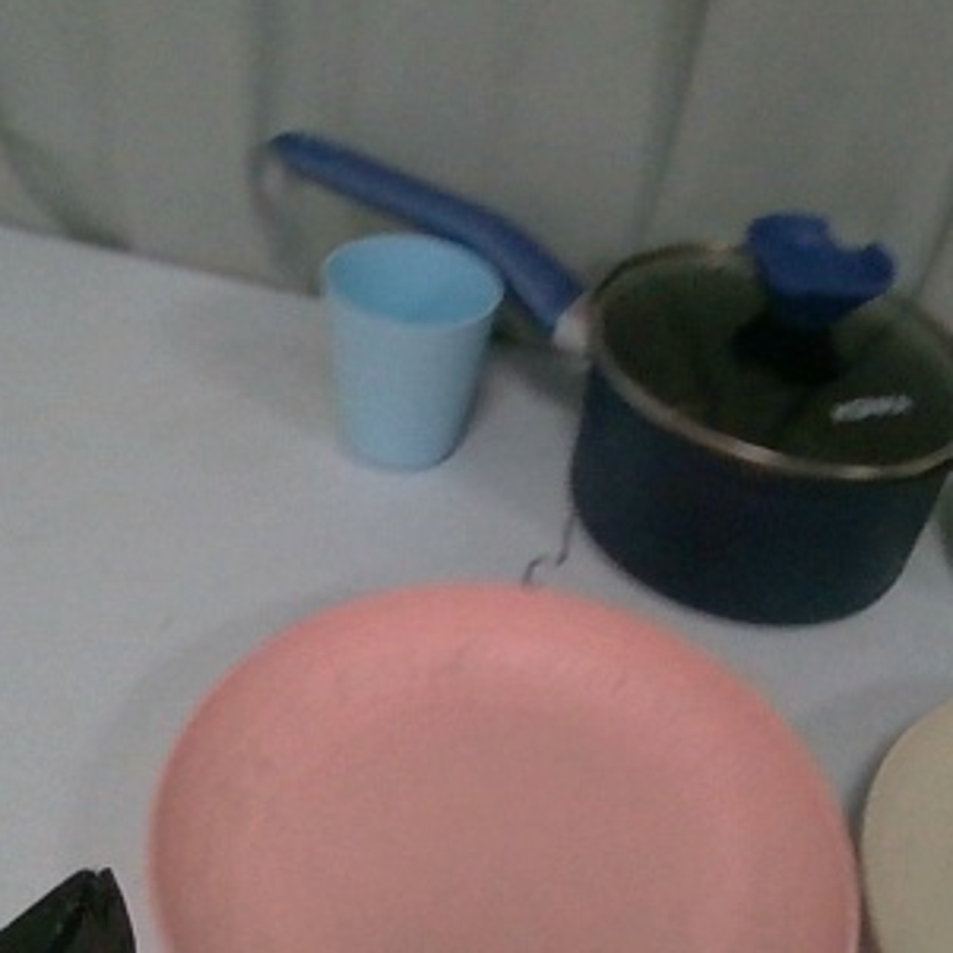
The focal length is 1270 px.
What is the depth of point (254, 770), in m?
0.428
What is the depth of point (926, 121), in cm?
52.3
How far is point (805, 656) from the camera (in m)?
0.529
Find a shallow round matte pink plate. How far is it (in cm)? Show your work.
Location: (508, 869)
Opposite edges: (153, 881), (856, 881)
Apparent size = 856 - 153 = 703 px
True size ≈ 22.1 cm
Distance = focal length × true size / apparent size = 1270 × 22.1 / 703 = 39.9 cm
